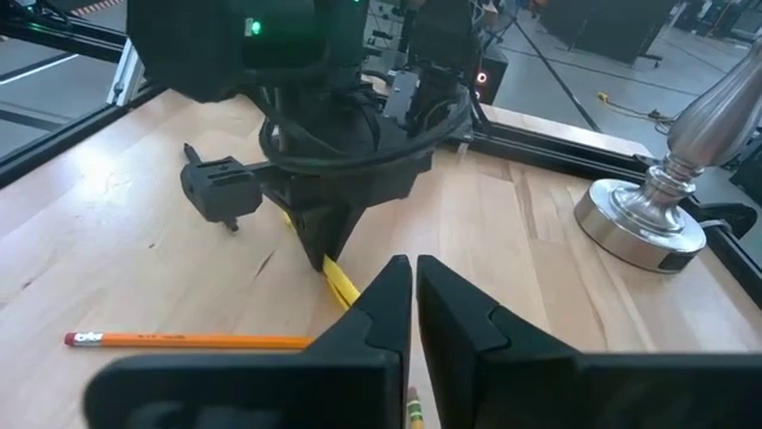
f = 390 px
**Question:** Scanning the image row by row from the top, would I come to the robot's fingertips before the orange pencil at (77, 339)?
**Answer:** Yes.

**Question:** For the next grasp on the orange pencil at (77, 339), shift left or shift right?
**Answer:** Left.

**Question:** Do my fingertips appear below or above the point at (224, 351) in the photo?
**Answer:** Above.

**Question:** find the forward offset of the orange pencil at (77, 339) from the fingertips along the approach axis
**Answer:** Roughly 3.7 inches.

